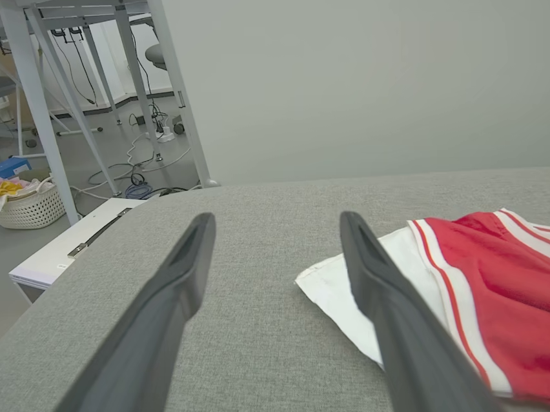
(1) Report the depth difference of the point at [181, 182] with respect to the point at [497, 311]. Give it in centimetres.
Solution: 118 cm
(2) Work out how far the point at [17, 22] is from the camera's viewpoint. Give it in centimetres.
Solution: 76 cm
(3) Camera distance of the point at [254, 325]? Give it in centimetres.
Solution: 24 cm
